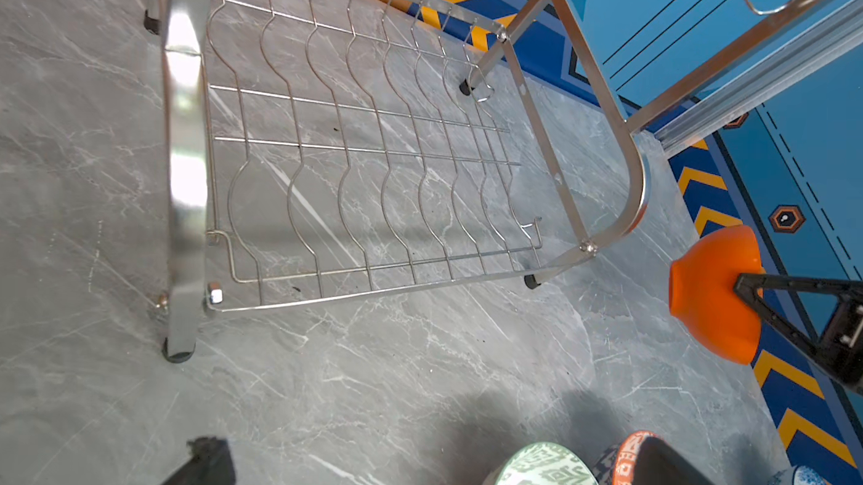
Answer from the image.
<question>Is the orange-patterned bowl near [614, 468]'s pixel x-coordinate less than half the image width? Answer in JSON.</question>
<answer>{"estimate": "no"}</answer>
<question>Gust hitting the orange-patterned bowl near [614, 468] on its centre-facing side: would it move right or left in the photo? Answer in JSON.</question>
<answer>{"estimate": "right"}</answer>
